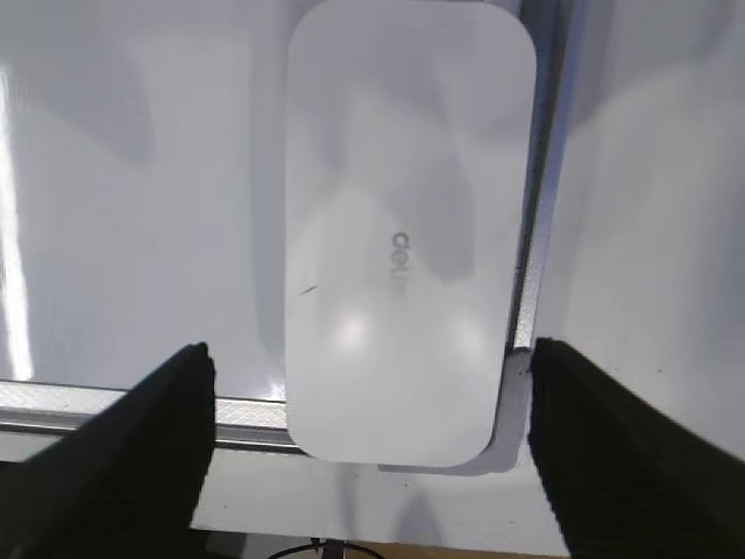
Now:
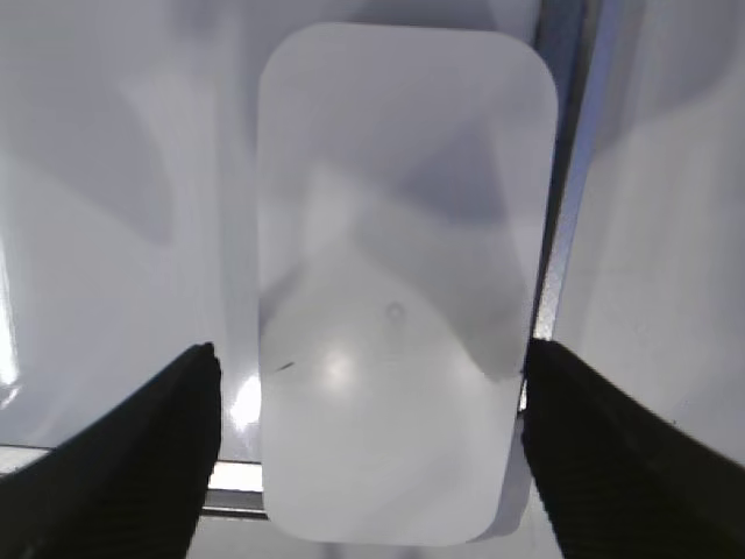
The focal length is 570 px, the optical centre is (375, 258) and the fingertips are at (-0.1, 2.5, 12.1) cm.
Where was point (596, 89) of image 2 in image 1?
[574, 56]
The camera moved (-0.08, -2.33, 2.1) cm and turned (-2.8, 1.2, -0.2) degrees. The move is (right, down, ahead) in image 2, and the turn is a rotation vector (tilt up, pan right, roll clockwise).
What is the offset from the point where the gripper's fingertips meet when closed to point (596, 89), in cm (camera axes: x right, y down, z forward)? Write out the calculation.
Same point in image 1: (574, 56)
Lens distortion: small
Corrected for the turn = (574, 56) rotated by (2.8, -1.2, 0.2) degrees = (565, 26)
Parallax in y = 26 - 89 = -63 px
Pixels from centre = 26 - 258 = -232 px
Depth = (focal length · move down - pixels from centre · move ahead) / parallax = (570 · (-2.33) - (-232) · 2.1) / (-63) = (-1328.1 - (-487.2)) / (-63) = -840.9 / (-63) = 13.3 cm
Right of the camera = (x - centre x) · depth / focal length = (596 - 375) · 13.3 / 570 = 5.2 cm
Down from the camera = (y - centre y) · depth / focal length = (89 - 258) · 13.3 / 570 = -3.9 cm
From the fingertips = (right, down, depth) - fingertips = (5.2, -3.9, 13.3) - (-0.1, 2.5, 12.1) = (5.3, -6.4, 1.2) cm
Would closing now pinch that exact spot? no
